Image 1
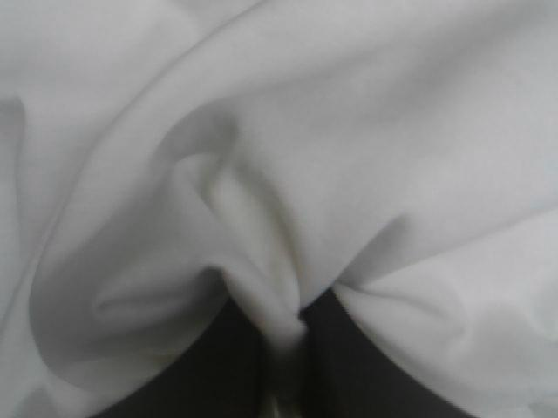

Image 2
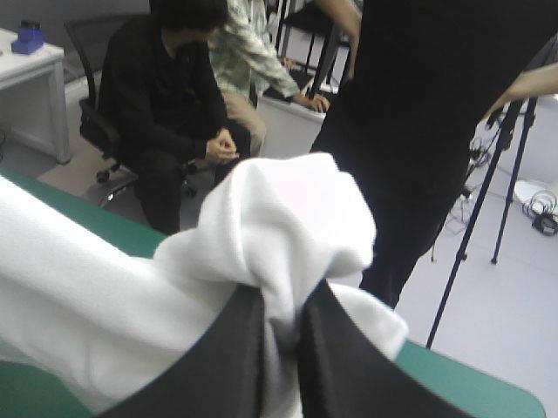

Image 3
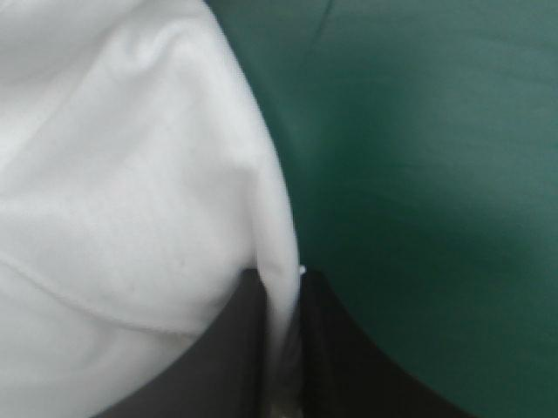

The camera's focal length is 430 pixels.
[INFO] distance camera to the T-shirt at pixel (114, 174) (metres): 0.11
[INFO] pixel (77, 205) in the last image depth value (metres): 0.12
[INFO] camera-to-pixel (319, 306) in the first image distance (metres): 0.10
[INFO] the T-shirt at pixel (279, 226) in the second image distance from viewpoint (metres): 0.10
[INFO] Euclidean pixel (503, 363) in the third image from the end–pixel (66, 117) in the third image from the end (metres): 0.14
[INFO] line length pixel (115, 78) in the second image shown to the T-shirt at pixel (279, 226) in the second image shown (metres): 1.52
